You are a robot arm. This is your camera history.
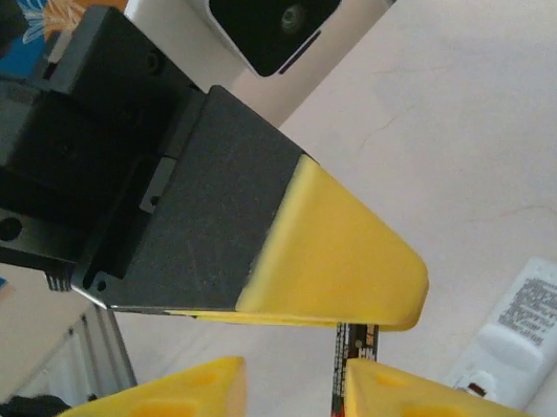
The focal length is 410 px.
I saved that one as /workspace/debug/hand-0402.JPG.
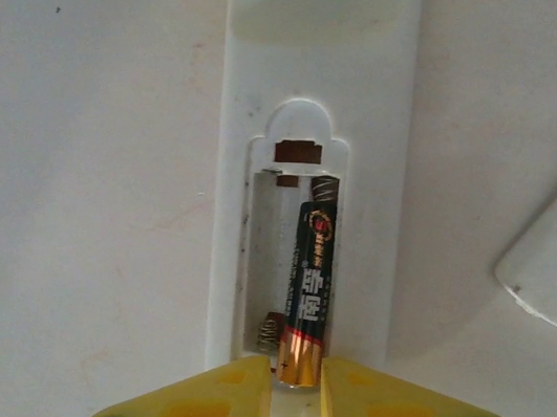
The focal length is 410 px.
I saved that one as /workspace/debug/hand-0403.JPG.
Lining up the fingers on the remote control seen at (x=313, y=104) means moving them 0 centimetres to the right and 6 centimetres up.
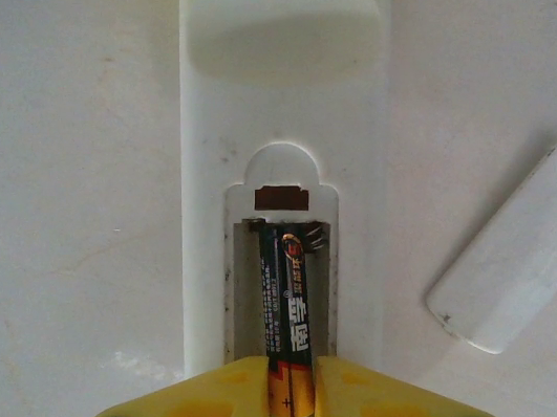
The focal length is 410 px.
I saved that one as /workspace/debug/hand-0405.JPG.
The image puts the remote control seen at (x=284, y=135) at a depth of 9 centimetres.
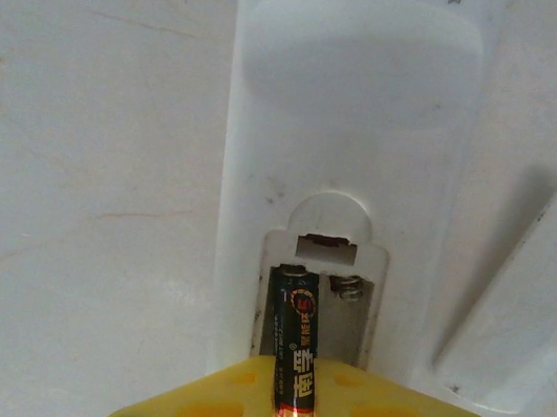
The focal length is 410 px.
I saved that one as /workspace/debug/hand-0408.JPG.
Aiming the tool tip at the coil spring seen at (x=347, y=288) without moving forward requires 1 centimetre to the right and 2 centimetres up.
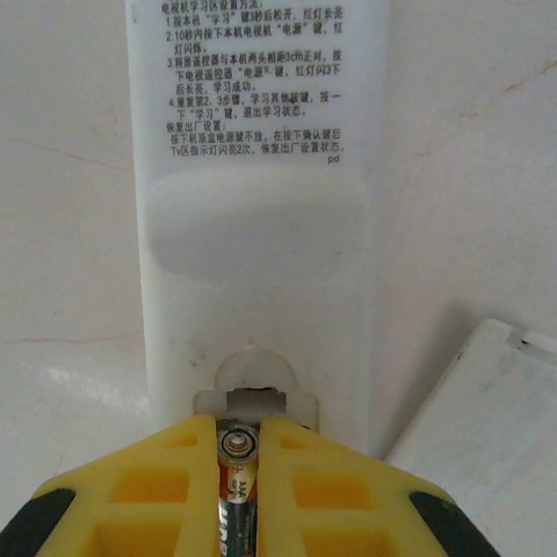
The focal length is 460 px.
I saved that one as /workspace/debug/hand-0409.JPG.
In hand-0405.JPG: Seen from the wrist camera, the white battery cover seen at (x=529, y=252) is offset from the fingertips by 6 centimetres to the right.
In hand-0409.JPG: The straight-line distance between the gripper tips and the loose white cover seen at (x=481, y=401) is 5 centimetres.
